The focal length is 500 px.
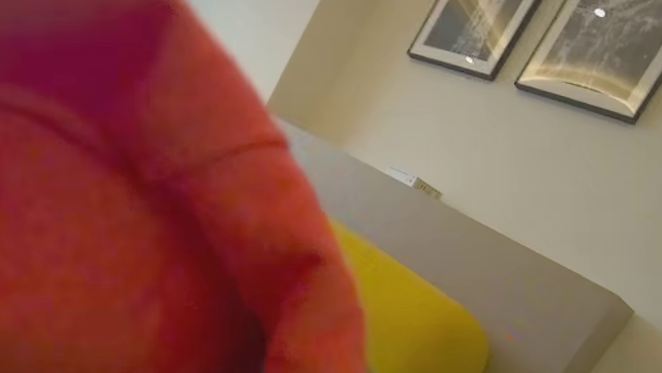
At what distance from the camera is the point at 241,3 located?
101.12 inches

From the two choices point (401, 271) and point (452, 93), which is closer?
point (401, 271)

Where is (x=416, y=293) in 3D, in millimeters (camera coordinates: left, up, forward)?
(-193, -243, 1111)

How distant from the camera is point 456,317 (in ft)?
3.51

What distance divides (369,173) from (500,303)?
2.038 feet

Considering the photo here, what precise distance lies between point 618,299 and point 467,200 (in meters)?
0.68

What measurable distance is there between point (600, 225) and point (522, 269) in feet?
1.23

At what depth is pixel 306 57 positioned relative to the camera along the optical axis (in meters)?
2.24

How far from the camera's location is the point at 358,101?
2227 millimetres

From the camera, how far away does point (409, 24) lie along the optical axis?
2.19 metres

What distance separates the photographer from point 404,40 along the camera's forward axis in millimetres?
2172

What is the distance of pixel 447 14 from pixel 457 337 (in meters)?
1.46

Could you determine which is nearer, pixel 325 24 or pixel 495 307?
pixel 495 307

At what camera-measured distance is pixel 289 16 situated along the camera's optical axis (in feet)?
7.49

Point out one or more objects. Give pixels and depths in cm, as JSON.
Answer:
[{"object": "yellow cushion", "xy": [413, 353], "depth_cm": 101.1}]

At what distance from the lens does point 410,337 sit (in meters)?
1.03

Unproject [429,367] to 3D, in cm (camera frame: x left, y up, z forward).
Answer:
(-20.5, -37.7, 101.0)
